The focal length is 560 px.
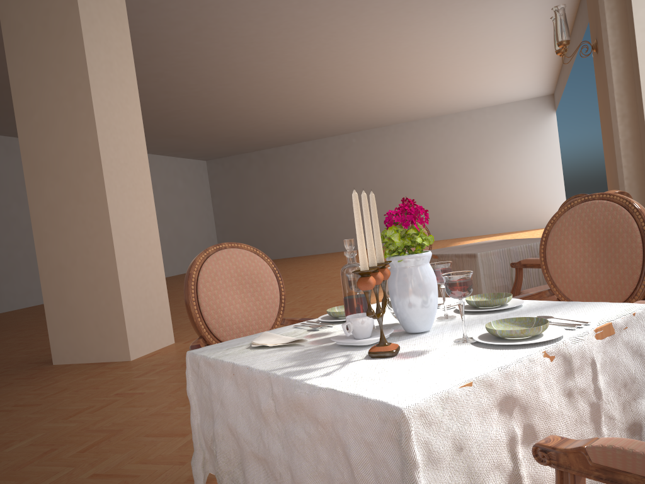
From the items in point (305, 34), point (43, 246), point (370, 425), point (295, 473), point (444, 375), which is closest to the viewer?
point (370, 425)

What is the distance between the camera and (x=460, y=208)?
18.1 meters

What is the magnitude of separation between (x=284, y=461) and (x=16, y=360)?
567 cm

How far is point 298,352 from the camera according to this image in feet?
3.96

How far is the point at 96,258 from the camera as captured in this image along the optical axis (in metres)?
4.94

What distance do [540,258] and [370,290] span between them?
46.8 inches

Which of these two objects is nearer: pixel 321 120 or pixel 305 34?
pixel 305 34

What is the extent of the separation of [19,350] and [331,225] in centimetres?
1393

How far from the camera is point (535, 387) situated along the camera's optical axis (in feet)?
3.08

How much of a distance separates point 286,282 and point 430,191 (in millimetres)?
9223

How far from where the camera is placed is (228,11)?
7577 millimetres

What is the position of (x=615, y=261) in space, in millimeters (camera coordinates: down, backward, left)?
(39, -1760, -924)

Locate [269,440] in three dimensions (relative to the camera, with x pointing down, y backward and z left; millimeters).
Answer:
(375, -1093, 104)

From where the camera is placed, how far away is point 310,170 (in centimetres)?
1974

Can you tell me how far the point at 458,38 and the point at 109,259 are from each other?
7.83m

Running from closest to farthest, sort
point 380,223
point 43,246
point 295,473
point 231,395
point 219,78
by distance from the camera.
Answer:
point 295,473 → point 231,395 → point 43,246 → point 219,78 → point 380,223

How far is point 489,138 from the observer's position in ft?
57.8

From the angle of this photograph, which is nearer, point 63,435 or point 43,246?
point 63,435

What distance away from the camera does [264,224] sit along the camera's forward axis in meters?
20.5

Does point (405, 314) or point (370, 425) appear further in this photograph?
point (405, 314)

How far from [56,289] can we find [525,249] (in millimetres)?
4089

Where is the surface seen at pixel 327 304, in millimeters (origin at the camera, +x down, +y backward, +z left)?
(675, -6829, -65)

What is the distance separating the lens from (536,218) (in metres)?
17.4
